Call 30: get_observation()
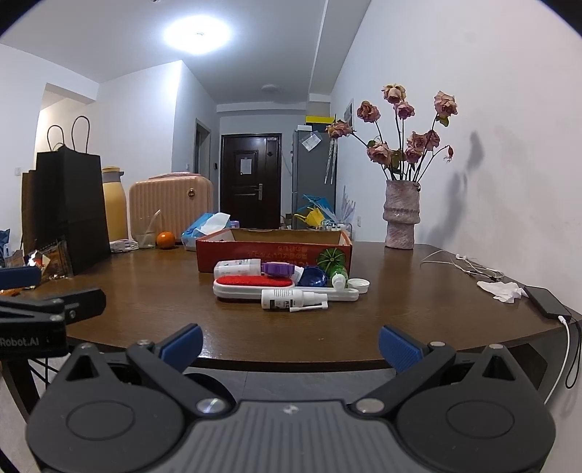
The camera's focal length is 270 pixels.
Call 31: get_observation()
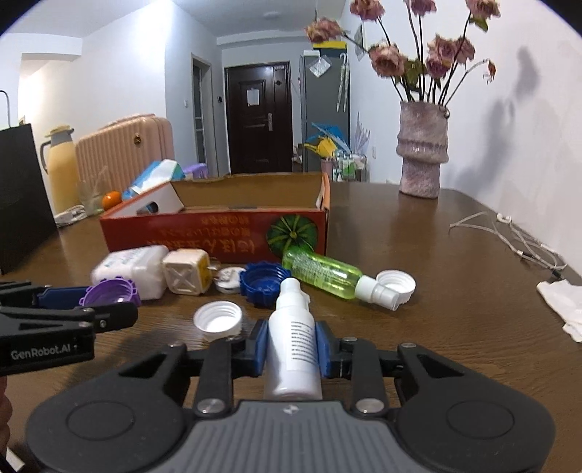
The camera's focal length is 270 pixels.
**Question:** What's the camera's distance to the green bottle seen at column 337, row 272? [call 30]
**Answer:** 0.48 meters

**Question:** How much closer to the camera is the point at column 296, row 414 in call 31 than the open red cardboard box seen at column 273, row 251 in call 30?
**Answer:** 0.50 meters

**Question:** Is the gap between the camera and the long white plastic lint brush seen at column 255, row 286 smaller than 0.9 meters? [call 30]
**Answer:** yes

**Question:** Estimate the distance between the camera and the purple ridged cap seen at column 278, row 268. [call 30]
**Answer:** 0.44 meters

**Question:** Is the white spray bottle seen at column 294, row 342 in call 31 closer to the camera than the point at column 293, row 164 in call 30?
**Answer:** yes

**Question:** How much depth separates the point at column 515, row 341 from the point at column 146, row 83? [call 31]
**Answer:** 1.96 meters

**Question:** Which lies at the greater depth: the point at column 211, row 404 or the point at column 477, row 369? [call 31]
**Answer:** the point at column 477, row 369

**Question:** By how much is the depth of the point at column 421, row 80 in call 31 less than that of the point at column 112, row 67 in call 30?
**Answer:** 1.69 meters

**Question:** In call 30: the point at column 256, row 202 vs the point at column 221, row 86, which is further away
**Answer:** the point at column 256, row 202

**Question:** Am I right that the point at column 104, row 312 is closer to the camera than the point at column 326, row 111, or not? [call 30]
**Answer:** yes

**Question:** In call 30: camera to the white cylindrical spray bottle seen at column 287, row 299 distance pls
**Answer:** 0.39 meters

